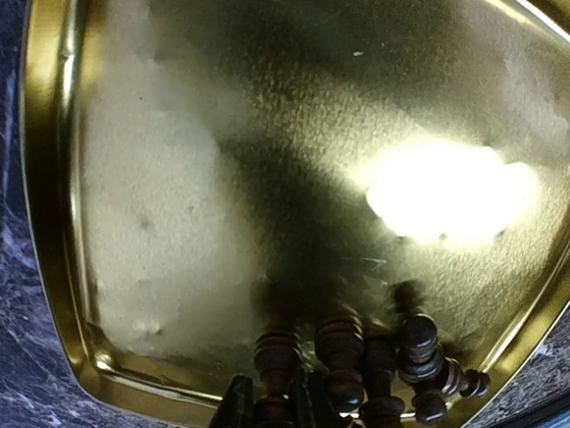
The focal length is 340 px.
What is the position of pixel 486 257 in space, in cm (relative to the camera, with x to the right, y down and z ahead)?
(6.5, 1.4, 9.5)

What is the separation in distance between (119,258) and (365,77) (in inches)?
3.37

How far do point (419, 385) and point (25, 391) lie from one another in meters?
0.221

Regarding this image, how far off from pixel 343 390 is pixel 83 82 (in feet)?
0.359

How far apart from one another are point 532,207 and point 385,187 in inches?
2.10

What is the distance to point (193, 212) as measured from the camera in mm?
87

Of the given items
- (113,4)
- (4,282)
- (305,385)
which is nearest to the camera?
(113,4)

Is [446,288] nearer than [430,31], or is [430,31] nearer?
[430,31]

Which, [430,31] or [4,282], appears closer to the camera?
[430,31]

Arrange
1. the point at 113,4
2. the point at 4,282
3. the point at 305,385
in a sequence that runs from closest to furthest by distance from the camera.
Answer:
1. the point at 113,4
2. the point at 305,385
3. the point at 4,282

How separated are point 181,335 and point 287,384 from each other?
0.042 m

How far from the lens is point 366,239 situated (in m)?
0.091

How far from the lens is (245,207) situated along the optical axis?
86 mm

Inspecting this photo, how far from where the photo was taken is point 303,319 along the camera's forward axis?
4.11 inches

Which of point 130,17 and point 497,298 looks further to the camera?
point 497,298

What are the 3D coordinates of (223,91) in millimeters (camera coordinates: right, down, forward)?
(-14, -28, 72)

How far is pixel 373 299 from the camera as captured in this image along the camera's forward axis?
101 mm

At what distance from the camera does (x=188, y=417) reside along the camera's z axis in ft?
0.412

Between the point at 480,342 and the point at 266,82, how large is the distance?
0.410 feet

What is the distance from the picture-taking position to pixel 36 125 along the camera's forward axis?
7.0cm

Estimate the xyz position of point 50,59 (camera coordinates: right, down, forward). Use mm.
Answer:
(-59, -39, 65)

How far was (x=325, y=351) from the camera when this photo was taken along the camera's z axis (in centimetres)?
9.9

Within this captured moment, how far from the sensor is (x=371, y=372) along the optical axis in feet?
0.329
